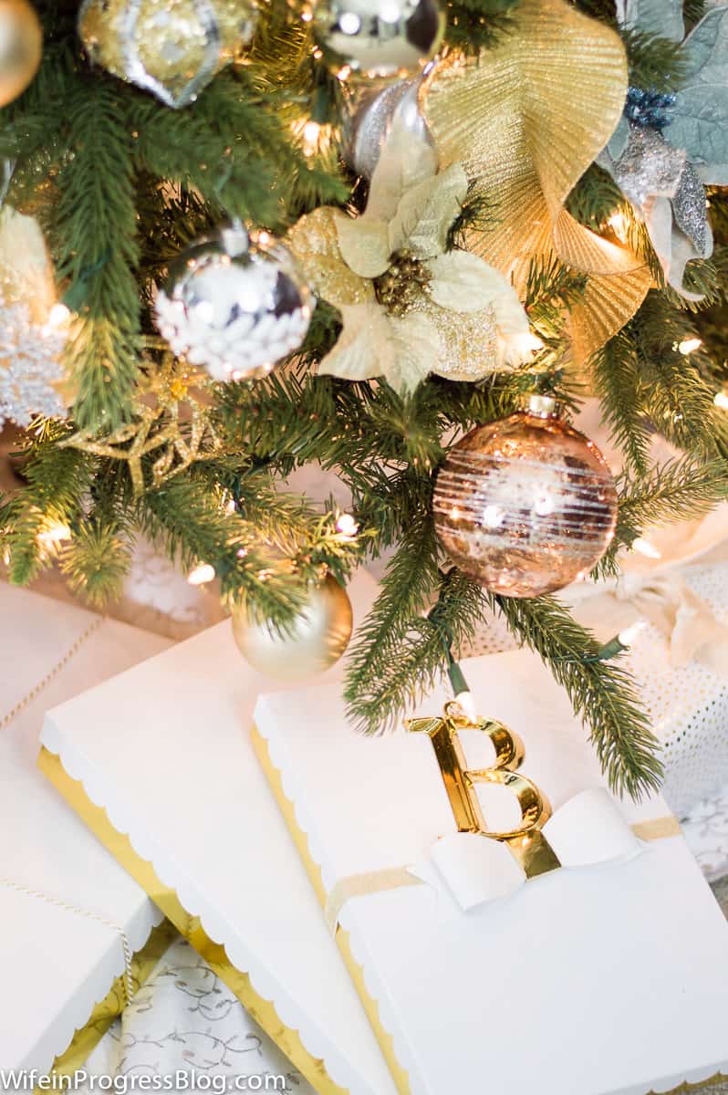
- How long is the gold monogram ornament at (500, 776), in inches?
- My estimate is 3.9 in.
- Determine whether the mercury glass ornament at (525, 504) is narrower than 2.6 in. Yes or no?
- no
- What is the longest dimension of the gold ribbon band at (410, 880), in inches?
- Around 7.3 in long.
- How far does the gold ribbon band at (410, 880) lie from the point of view of this shot, in inches?
- Around 29.6 in.
